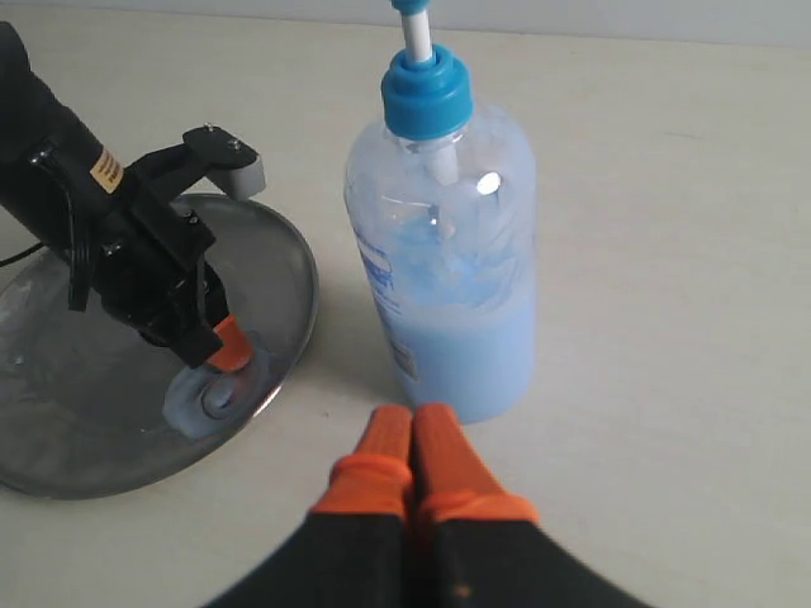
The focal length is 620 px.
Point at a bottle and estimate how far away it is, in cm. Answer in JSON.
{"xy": [440, 174], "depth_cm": 24.8}
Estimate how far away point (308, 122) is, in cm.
60.3
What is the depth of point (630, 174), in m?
0.49
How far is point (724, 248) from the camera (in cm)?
43.6
